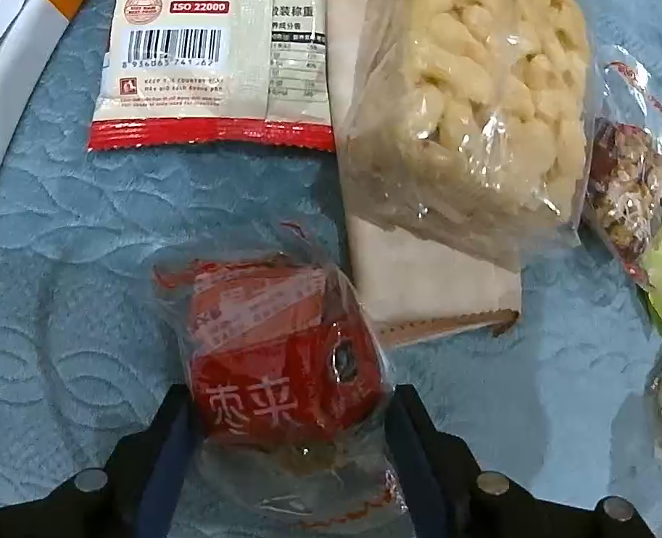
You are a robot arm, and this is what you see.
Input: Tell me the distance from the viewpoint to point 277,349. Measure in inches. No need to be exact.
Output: I'd say 4 in.
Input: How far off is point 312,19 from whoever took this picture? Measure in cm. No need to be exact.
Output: That's 11 cm.
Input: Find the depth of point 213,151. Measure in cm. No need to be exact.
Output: It's roughly 11 cm from the lens.
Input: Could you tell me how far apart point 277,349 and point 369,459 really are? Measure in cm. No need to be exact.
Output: Around 4 cm.
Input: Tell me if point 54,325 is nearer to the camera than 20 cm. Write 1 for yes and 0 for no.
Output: 1
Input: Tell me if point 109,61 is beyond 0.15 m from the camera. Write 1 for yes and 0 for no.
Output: 0
